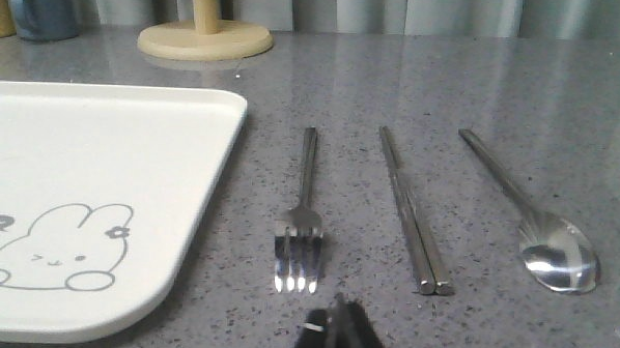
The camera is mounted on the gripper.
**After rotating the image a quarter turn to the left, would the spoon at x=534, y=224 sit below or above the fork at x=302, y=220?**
above

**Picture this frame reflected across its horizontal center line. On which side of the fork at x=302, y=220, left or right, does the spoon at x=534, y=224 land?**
right

